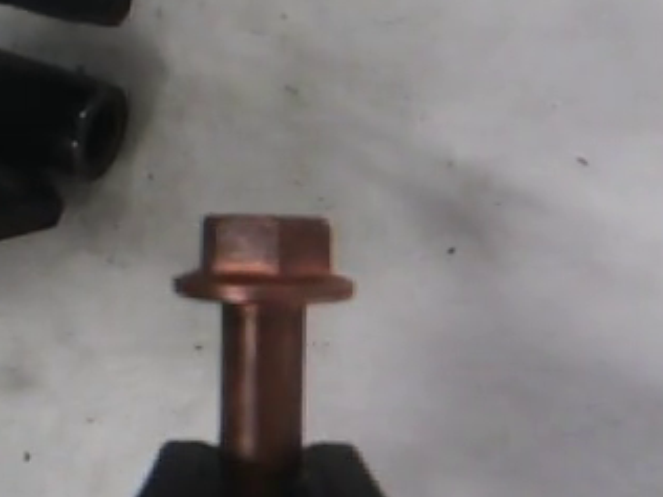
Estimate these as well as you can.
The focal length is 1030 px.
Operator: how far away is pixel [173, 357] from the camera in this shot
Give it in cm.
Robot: I'd estimate 19.5 cm.
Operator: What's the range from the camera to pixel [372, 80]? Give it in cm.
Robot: Estimated at 18.1 cm.
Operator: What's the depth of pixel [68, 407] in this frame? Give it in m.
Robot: The depth is 0.201 m.
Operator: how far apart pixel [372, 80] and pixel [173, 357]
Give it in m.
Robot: Straight line: 0.064 m.
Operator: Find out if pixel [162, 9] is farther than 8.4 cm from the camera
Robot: yes
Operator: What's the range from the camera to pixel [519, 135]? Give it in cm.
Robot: The camera is 17.6 cm from pixel [519, 135].
